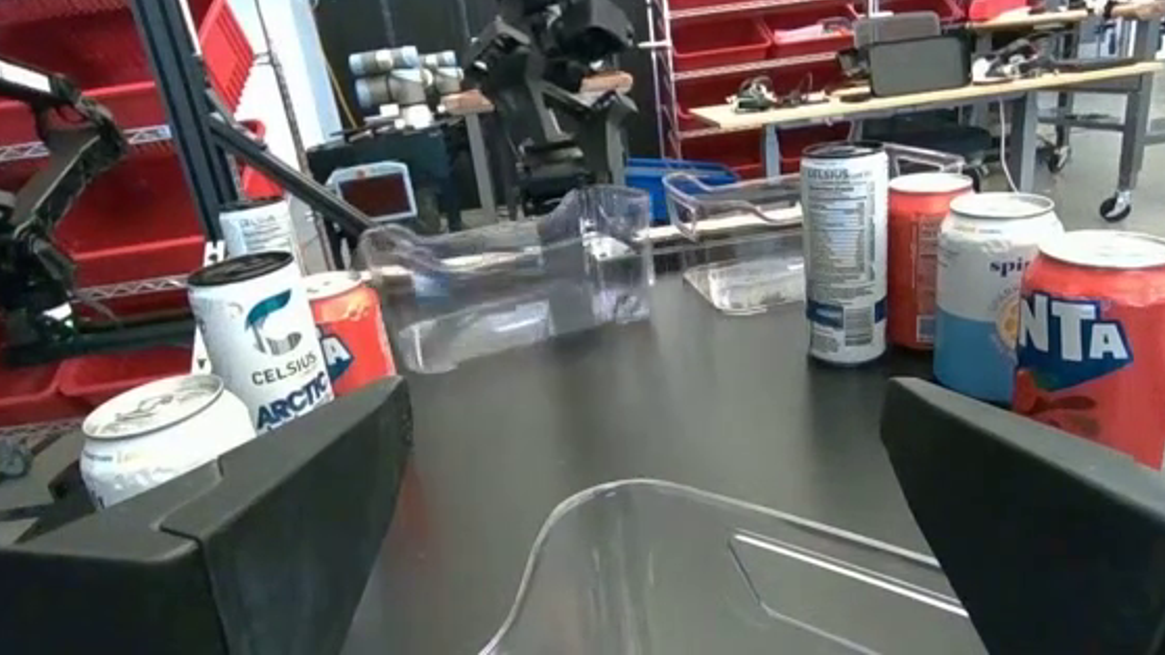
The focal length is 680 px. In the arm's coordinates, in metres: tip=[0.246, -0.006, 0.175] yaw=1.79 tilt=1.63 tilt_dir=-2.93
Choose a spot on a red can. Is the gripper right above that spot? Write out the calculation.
Red can: pixel (1109, 290)
Going straight down, the gripper lands: below the picture
Error right in the picture: about 0.212 m
Error up in the picture: about 0.184 m
Picture right, in the arm's axes = (cos(yaw), sin(yaw)) = (cos(1.79), sin(1.79)) = (-0.217, 0.976)
Picture up, in the arm's axes = (-sin(yaw), cos(yaw)) = (-0.976, -0.217)
Move = error right * picture right + error up * picture up = 0.212 * (-0.217, 0.976) + 0.184 * (-0.976, -0.217) = (-0.226, 0.167) m
Target = tip + move = (0.246, -0.006) + (-0.226, 0.167) = (0.020, 0.161) m
Length of the move = sqrt((-0.226)^2 + 0.167^2) = 0.281 m
Lined up (within 0.02 m)? 0.281 >= 0.02, so no
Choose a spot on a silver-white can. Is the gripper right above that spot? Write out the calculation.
Silver-white can: pixel (172, 424)
Going straight down, the gripper lands: below the picture
Error right in the picture: about -0.192 m
Error up in the picture: about 0.144 m
Picture right, in the arm's axes = (cos(yaw), sin(yaw)) = (cos(1.79), sin(1.79)) = (-0.217, 0.976)
Picture up, in the arm's axes = (-sin(yaw), cos(yaw)) = (-0.976, -0.217)
Move = error right * picture right + error up * picture up = -0.192 * (-0.217, 0.976) + 0.144 * (-0.976, -0.217) = (-0.099, -0.219) m
Target = tip + move = (0.246, -0.006) + (-0.099, -0.219) = (0.147, -0.225) m
Length of the move = sqrt((-0.099)^2 + (-0.219)^2) = 0.240 m
Lined up (within 0.02 m)? 0.240 >= 0.02, so no
